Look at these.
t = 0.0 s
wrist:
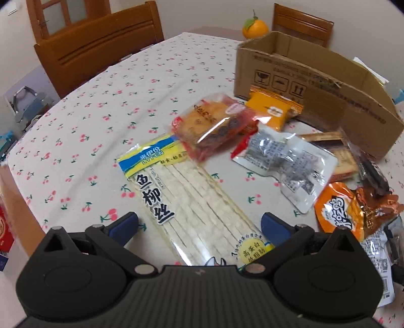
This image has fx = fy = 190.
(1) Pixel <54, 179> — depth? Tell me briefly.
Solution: Maybe 17.4 centimetres.
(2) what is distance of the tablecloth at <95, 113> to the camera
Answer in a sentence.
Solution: The camera is 24.2 centimetres from the tablecloth at <95, 113>.
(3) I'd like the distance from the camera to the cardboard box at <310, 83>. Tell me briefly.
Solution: About 17.9 centimetres from the camera.
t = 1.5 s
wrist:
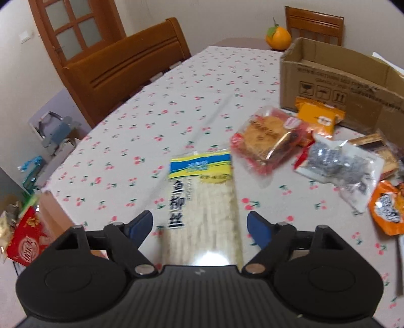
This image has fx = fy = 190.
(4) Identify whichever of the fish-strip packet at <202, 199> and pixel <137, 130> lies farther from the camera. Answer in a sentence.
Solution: That would be pixel <137, 130>.
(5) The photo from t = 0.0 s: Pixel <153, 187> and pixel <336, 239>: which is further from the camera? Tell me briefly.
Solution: Pixel <153, 187>.
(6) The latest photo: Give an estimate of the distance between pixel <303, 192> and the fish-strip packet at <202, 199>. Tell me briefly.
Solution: approx 10.2 centimetres
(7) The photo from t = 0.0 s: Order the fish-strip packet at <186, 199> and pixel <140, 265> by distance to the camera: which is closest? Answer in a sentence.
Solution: It's pixel <140, 265>.
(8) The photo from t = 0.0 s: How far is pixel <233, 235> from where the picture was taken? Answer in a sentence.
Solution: It's roughly 14.3 centimetres from the lens.
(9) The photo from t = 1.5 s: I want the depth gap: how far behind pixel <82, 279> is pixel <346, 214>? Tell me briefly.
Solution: 9.2 centimetres farther.
